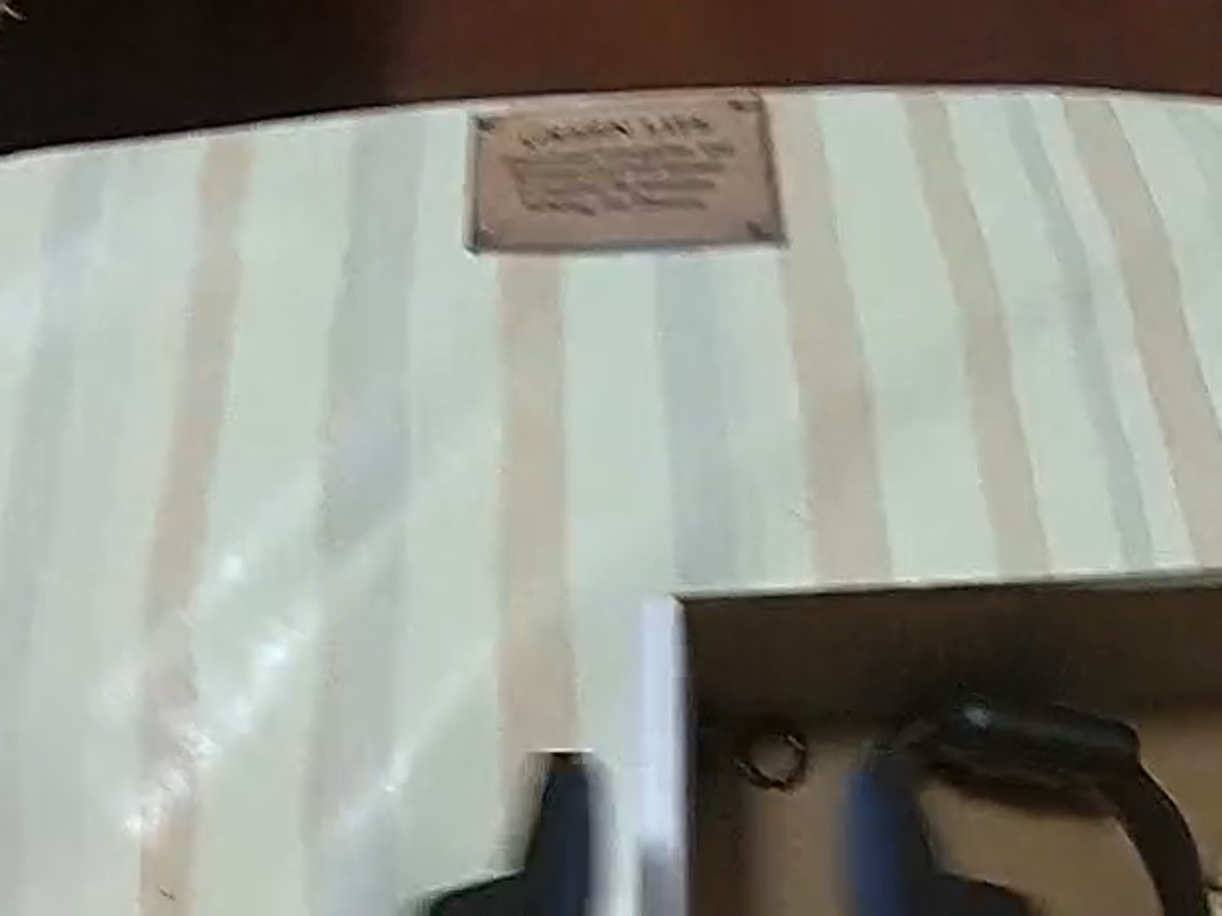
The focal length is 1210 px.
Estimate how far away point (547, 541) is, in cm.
24.9
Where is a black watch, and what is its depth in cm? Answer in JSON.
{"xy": [1067, 757], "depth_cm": 20.2}
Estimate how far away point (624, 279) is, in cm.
27.7
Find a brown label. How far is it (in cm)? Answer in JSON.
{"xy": [624, 174], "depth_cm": 29.0}
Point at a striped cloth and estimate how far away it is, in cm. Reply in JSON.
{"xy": [303, 474], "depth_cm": 25.4}
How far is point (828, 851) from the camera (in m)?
0.222
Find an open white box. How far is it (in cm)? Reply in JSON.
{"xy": [666, 907], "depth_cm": 15.2}
